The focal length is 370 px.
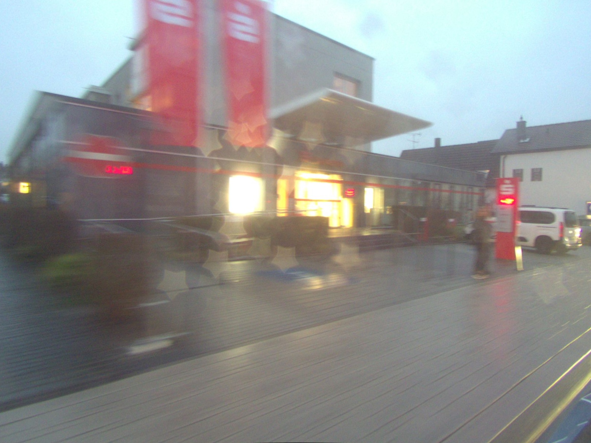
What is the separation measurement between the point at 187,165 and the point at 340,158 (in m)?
7.29

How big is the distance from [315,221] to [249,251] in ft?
8.01

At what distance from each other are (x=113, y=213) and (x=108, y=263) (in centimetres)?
699

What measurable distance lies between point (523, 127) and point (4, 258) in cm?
3555

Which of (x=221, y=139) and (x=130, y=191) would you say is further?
(x=221, y=139)

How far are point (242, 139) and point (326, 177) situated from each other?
1017 centimetres

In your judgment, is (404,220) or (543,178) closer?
(404,220)

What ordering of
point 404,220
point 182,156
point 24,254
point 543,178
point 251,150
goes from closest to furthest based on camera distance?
1. point 24,254
2. point 182,156
3. point 251,150
4. point 404,220
5. point 543,178

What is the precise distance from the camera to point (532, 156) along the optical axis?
28.0 meters

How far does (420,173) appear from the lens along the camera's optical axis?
20481mm

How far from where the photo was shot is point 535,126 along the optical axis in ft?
102

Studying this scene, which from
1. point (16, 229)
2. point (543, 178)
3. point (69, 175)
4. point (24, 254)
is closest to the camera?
point (69, 175)

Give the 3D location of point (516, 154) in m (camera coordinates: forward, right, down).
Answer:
(28.84, 17.47, -5.09)

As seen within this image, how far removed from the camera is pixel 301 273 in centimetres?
771

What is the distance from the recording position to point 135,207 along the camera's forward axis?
428 inches

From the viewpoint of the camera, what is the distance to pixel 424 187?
21218mm

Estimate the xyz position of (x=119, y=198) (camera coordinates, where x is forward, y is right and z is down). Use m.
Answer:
(10.61, -5.08, -0.64)

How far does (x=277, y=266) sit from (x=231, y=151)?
586cm

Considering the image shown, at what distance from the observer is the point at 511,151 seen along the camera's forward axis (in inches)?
1137

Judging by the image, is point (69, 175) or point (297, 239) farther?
point (297, 239)

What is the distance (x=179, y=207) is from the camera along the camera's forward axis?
11.8m

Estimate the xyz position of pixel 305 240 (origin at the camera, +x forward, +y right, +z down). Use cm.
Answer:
(1131, 30, 56)

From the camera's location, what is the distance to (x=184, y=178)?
11.8 m
